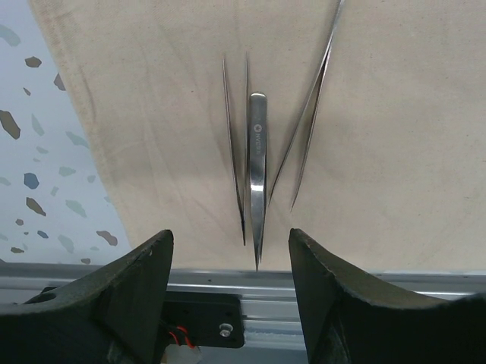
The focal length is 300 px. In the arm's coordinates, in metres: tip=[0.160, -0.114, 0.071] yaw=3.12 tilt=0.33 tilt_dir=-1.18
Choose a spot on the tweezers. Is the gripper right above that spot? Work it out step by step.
Tweezers: at (257, 167)
Going straight down, the gripper lands at: (246, 177)
Offset right in the image ≈ 0.008 m
Offset up in the image ≈ 0.009 m
Image right, in the arm's axes = (cos(yaw), sin(yaw)) = (cos(3.12), sin(3.12)) = (-1.000, 0.022)
Image up, in the arm's axes = (-sin(yaw), cos(yaw)) = (-0.022, -1.000)
Move = offset right × image right + offset up × image up = 0.008 × (-1.000, 0.022) + 0.009 × (-0.022, -1.000) = (-0.008, -0.009) m
New position = tip + move = (0.160, -0.114) + (-0.008, -0.009) = (0.152, -0.123) m
Length of the move = √((-0.008)² + (-0.009)²) = 0.012 m
Lined up (within 0.02 m)? 0.012 < 0.02, so yes
